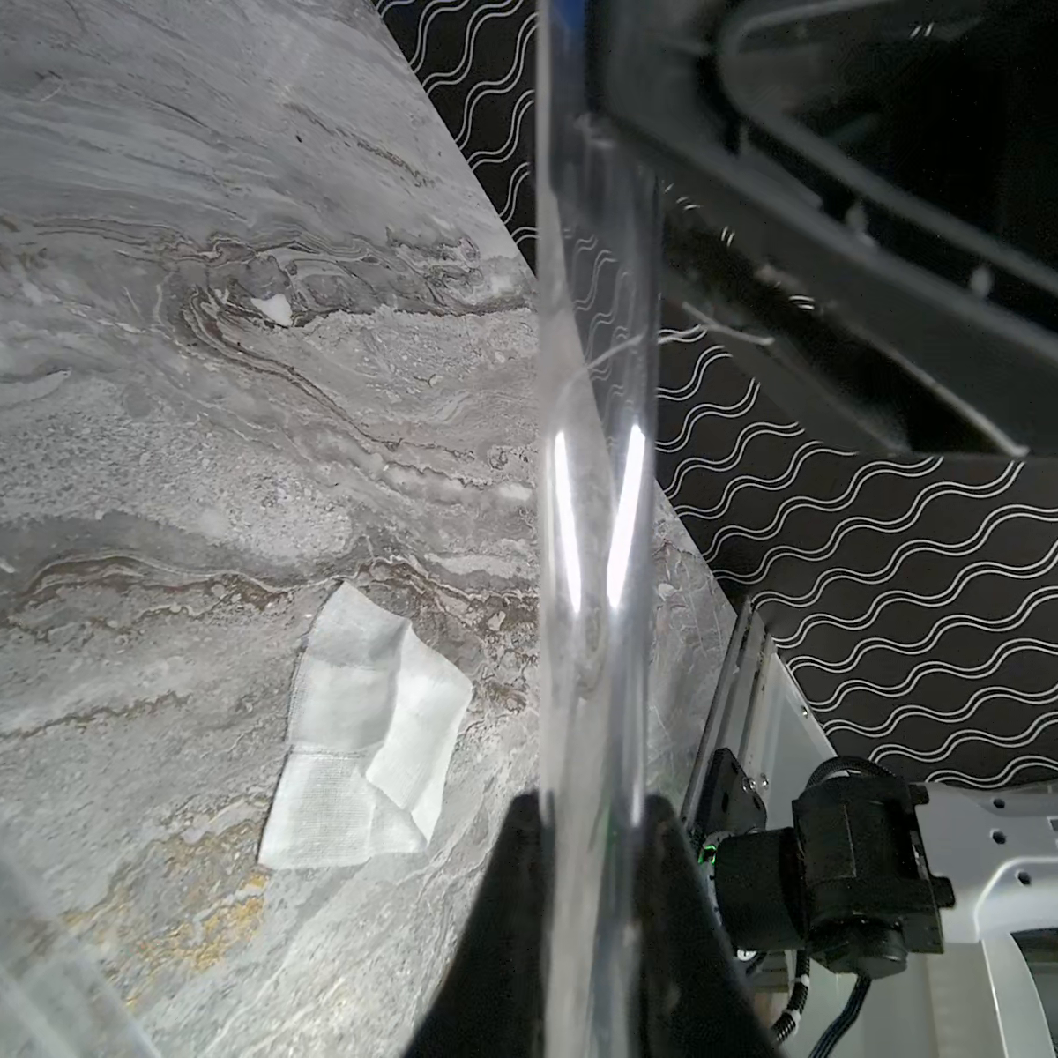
[request] Test: the white tissue width greater than 16 cm? Format: JSON
[reply] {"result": false}
